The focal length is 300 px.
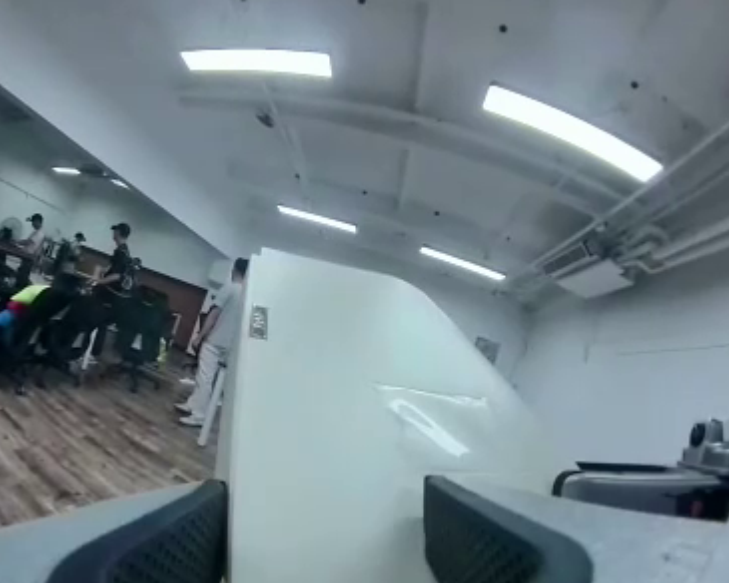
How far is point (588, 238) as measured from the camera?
9.812 feet

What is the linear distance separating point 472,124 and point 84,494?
4.128 meters

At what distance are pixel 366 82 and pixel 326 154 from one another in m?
1.293

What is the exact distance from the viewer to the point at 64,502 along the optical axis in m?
0.813

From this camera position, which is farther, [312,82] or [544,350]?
[544,350]

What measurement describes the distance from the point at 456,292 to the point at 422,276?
0.685 m

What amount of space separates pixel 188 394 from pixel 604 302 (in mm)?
5523

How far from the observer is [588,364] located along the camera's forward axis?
3.413 meters

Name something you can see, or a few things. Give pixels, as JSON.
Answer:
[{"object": "board", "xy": [330, 468]}]

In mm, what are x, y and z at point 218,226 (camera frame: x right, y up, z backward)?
(-2504, 1187, -4906)

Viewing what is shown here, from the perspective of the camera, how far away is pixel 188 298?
558.9cm

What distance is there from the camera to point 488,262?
4.618 m

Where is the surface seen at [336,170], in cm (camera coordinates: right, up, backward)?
(-37.1, 172.1, -420.3)

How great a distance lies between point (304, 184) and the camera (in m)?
4.218

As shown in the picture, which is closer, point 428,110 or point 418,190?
point 428,110

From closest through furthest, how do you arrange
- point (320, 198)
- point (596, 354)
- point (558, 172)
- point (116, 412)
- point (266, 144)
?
point (116, 412) < point (558, 172) < point (596, 354) < point (266, 144) < point (320, 198)

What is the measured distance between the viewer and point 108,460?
4.359 ft

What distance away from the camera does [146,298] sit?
2.595 metres
